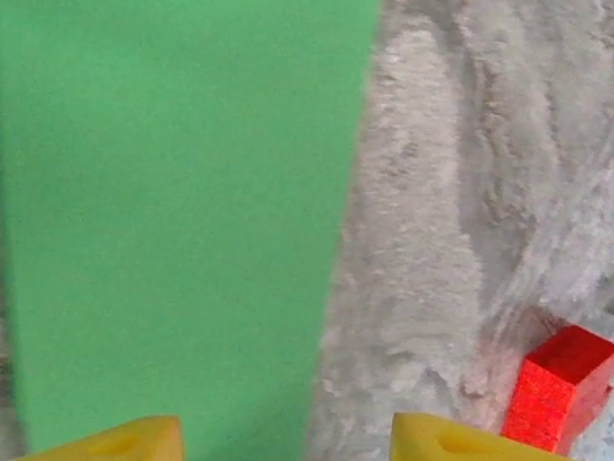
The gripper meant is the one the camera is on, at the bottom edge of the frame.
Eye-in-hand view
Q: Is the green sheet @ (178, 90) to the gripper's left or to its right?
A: left
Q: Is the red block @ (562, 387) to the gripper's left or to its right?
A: right
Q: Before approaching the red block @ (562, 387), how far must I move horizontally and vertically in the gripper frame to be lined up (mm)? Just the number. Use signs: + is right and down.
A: (156, 161)
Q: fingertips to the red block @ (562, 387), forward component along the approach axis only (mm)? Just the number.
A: 200
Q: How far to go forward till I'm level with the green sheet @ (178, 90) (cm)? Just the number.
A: 5.9
